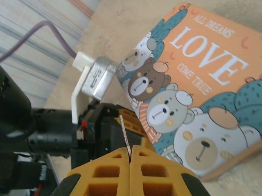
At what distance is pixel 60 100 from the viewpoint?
0.53 metres

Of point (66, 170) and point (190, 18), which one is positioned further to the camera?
point (66, 170)

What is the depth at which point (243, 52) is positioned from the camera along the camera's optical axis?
0.13 m

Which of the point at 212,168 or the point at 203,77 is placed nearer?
the point at 212,168

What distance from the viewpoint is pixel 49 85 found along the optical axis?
0.65m

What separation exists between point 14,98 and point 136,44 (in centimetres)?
26.6

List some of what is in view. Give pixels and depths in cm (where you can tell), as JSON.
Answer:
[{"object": "orange tin", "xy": [212, 81], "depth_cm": 13.5}, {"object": "thin silvery key", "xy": [124, 130]}]

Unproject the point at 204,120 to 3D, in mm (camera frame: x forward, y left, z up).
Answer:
(129, -59, -18)

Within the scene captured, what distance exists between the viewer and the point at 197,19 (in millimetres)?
170

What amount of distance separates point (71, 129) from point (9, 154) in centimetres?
29.2

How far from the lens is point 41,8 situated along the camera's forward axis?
22.16 inches

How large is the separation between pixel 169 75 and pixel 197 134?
69 millimetres

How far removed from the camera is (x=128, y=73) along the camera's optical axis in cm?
21.5

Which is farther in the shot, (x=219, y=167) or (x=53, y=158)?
(x=53, y=158)

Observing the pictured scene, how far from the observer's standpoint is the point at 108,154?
0.269 ft

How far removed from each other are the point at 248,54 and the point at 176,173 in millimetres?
115

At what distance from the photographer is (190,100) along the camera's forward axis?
0.14 meters

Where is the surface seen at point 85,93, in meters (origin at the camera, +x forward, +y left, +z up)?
(0.169, 0.049, 0.004)
